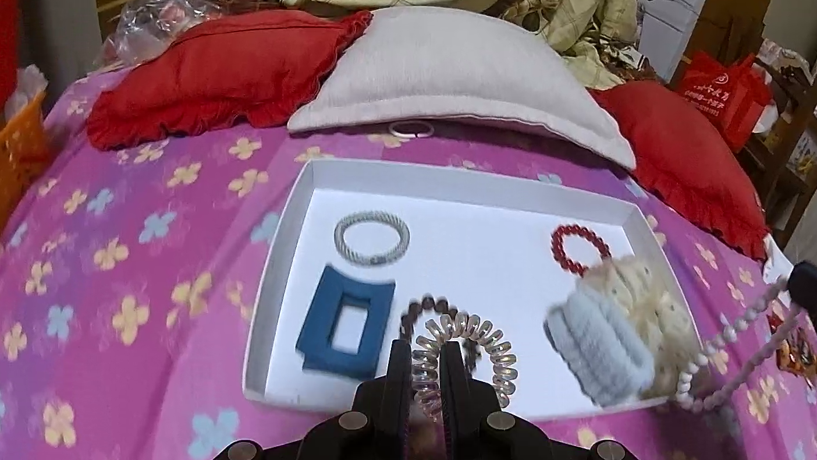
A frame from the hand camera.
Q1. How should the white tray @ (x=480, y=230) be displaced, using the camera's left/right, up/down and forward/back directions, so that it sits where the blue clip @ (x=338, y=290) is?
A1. 4.0 inches left; 1.8 inches down; 3.6 inches back

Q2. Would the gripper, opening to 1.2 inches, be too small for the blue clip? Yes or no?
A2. Yes

